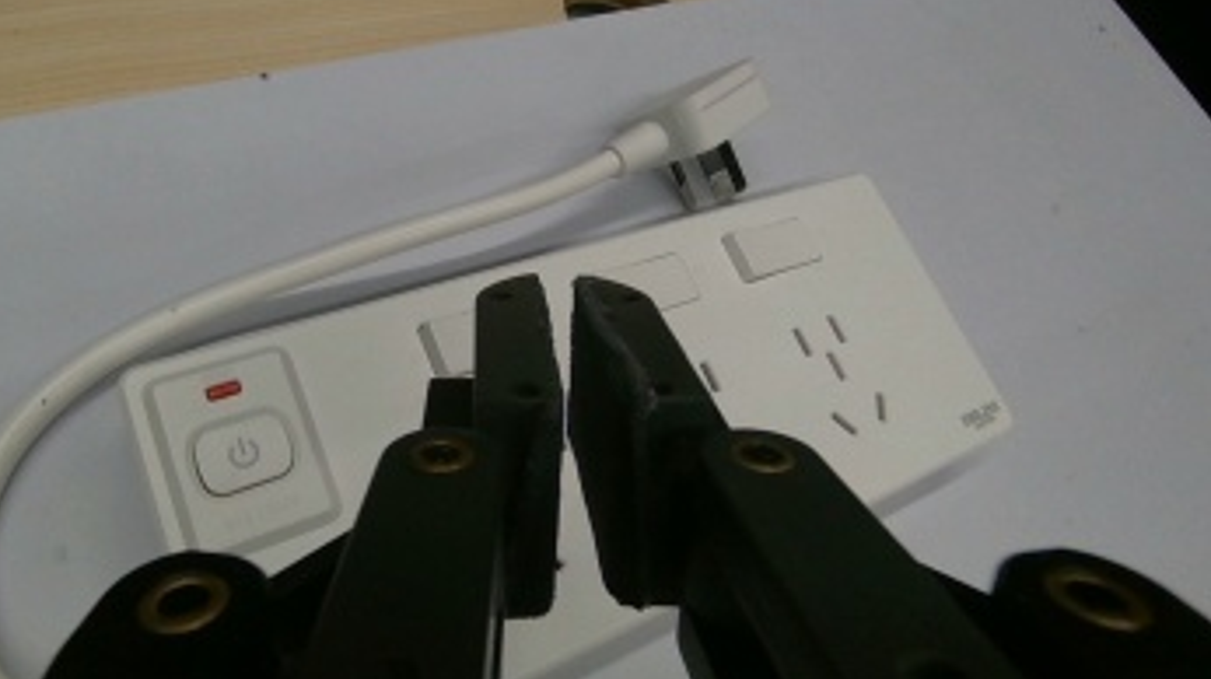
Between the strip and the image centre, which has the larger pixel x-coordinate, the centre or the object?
The object
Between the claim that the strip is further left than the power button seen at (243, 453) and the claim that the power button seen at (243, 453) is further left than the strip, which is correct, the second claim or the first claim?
The second claim
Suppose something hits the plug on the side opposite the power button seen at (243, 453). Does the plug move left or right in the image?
Left
